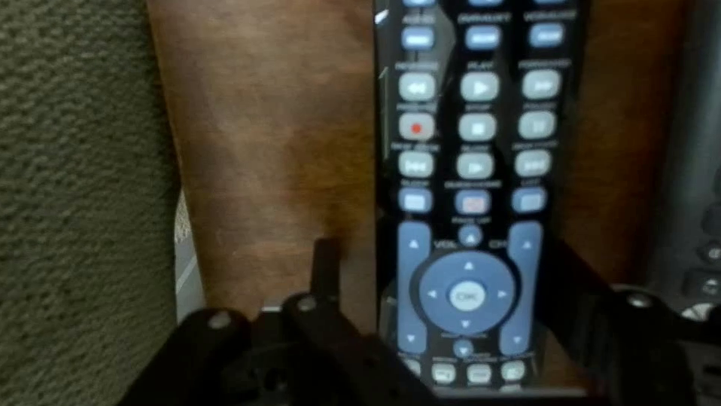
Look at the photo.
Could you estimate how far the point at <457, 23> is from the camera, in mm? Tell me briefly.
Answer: The range from the camera to the point at <457, 23> is 122 millimetres.
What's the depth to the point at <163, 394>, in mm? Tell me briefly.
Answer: Seen from the camera, the point at <163, 394> lies at a depth of 90 millimetres.
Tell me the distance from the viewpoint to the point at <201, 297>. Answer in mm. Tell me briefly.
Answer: The point at <201, 297> has a depth from the camera of 198 millimetres.
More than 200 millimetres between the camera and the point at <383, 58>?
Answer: No.
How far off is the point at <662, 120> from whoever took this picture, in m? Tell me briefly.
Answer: The point at <662, 120> appears at a camera distance of 0.157 metres.
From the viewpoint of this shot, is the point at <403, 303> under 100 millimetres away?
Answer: No.
